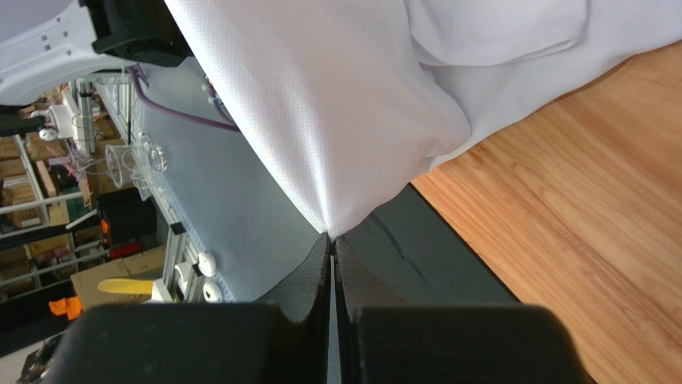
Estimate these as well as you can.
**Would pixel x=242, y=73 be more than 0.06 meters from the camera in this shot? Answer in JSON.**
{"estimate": true}

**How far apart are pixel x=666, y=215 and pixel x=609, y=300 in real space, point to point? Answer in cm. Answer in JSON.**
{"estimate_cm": 6.5}

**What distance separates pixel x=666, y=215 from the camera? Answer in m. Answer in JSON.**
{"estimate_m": 0.190}

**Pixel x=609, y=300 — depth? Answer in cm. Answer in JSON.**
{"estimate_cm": 22.0}

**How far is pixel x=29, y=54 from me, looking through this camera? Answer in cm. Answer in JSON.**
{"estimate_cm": 37.0}

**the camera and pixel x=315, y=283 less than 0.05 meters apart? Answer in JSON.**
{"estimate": false}

